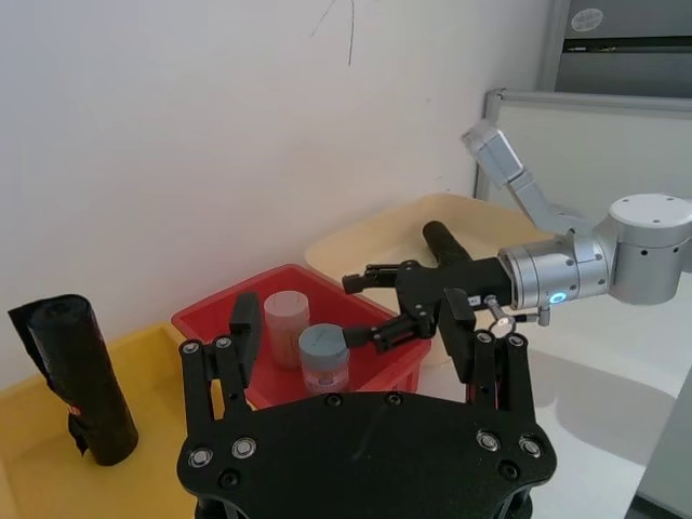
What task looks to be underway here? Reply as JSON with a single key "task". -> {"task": "picking up or placing a small container at the red tray"}
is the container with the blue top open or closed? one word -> Closed
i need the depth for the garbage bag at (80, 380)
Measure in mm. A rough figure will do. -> 357
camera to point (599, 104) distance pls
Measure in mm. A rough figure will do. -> 785
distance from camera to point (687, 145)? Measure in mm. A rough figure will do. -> 724
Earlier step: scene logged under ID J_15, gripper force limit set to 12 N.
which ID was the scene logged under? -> The scene was logged under ID J_15.
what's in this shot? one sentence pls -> A wrist-camera view over a white table with colored trays holding a few items, while another robot arm reaches in from the right.
